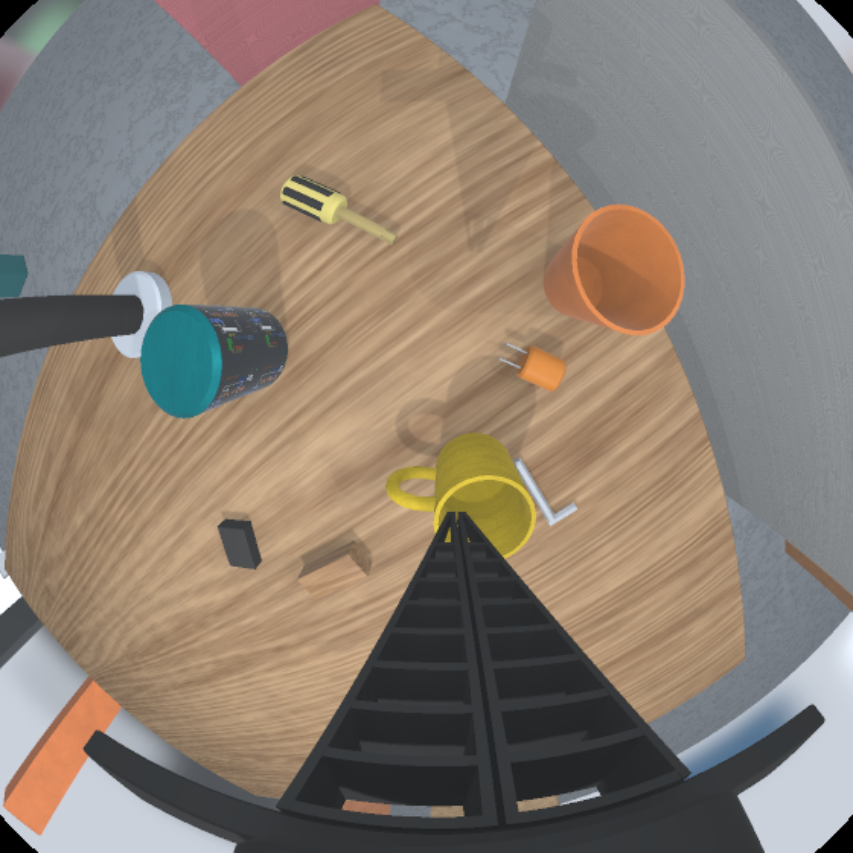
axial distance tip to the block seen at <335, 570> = 0.15 m
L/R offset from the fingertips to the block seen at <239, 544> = left by 0.21 m
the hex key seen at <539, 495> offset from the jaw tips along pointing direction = 0.16 m
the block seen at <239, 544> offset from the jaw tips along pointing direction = 0.16 m
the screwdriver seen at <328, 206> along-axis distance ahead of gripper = 0.14 m
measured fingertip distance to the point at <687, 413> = 0.29 m
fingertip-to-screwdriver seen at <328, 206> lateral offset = left by 0.09 m
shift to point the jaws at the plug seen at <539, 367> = right by 0.07 m, up by 0.05 m
